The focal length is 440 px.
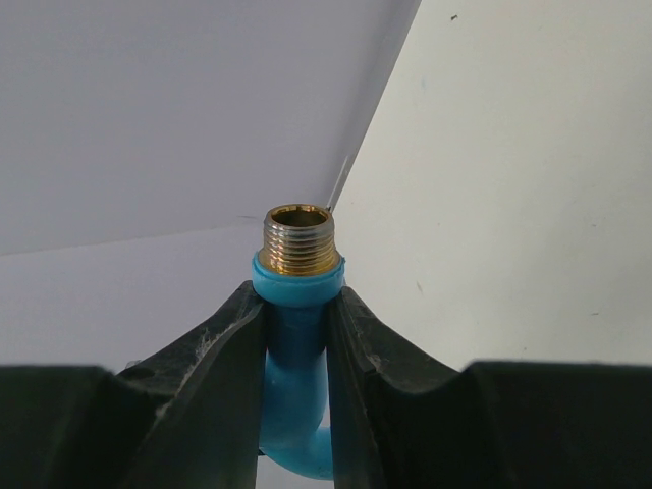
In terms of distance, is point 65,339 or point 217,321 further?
point 65,339

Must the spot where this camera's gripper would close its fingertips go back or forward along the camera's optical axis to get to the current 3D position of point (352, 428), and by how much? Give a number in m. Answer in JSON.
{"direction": "back", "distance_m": 0.067}

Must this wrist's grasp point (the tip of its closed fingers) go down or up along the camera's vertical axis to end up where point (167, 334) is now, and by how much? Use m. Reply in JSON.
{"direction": "down", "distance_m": 0.150}

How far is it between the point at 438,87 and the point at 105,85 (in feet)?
1.359

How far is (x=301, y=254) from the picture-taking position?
4.72 inches

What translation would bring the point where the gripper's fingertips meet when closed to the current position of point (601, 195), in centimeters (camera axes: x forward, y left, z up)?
(17.7, -20.9, 5.3)

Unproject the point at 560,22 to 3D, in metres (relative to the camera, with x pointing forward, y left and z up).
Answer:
(0.342, -0.180, 0.170)

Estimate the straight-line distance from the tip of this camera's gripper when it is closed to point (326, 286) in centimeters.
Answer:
2.7

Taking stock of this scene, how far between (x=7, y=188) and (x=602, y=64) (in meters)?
0.775

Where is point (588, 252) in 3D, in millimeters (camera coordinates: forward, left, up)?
(342, -199, -6)

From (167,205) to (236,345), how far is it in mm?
767

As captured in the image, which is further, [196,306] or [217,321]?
[196,306]

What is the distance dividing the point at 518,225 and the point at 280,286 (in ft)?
1.130

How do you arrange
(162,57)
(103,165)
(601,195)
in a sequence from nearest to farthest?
(601,195), (162,57), (103,165)

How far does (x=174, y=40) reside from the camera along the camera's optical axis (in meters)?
0.519

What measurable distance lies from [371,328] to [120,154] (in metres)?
0.663

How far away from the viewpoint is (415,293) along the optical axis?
2.012ft

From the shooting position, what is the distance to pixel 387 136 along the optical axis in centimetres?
63.7

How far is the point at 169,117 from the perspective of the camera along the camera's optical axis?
2.040 ft

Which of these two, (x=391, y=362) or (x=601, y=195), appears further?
(x=601, y=195)

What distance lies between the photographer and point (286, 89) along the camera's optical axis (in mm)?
633

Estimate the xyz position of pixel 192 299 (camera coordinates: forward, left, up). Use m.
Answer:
(0.845, 0.262, -0.106)

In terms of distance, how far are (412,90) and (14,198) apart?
2.083 feet

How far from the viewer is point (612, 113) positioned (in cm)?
31.0

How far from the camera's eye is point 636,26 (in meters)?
0.289

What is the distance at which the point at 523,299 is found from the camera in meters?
0.414

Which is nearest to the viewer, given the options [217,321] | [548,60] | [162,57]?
[217,321]
